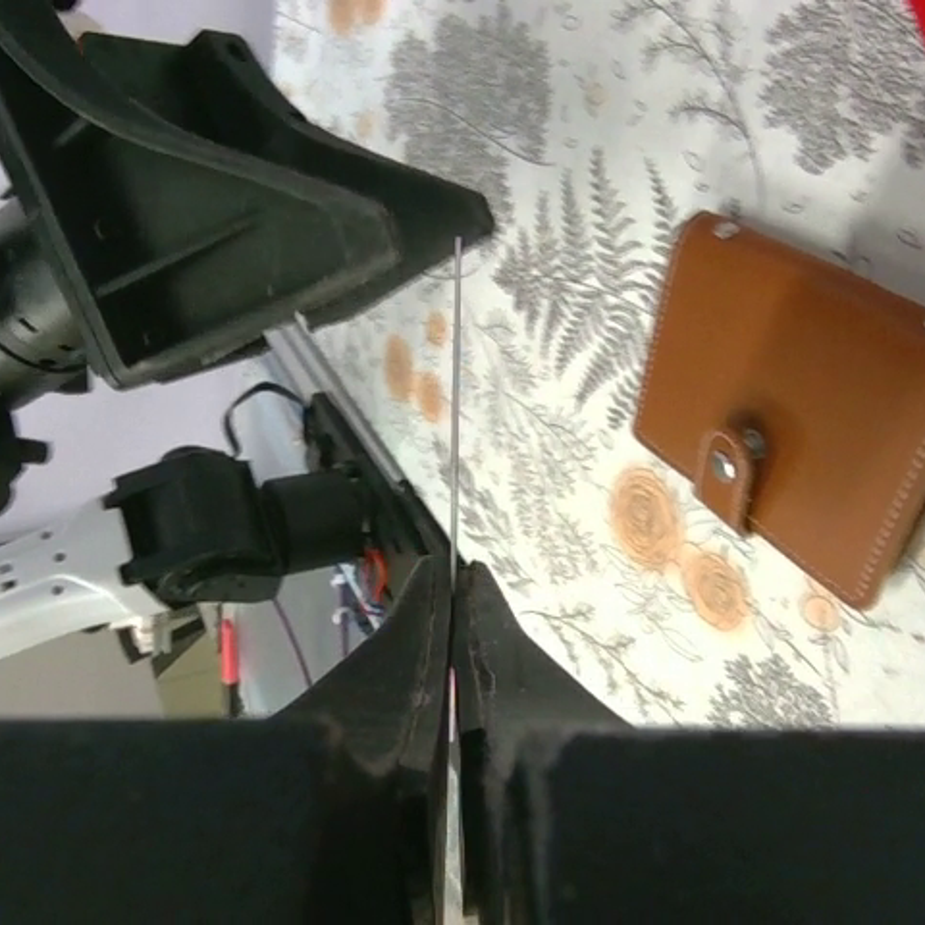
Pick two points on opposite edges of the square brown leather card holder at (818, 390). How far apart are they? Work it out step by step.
Physical size ≈ 7.9 cm
Opposite edges: (732, 526), (857, 276)
Size in pixels = √((857 - 732)² + (526 - 276)²) = 280 px
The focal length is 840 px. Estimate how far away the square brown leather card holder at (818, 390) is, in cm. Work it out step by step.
Depth = focal length × physical size / size in pixels = 840 × 7.9 / 280 = 23.7 cm
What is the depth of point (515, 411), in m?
0.386
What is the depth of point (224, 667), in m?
0.997
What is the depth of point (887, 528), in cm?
21.2
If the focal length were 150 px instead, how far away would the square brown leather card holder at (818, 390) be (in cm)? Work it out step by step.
Depth = focal length × physical size / size in pixels = 150 × 7.9 / 280 = 4.2 cm
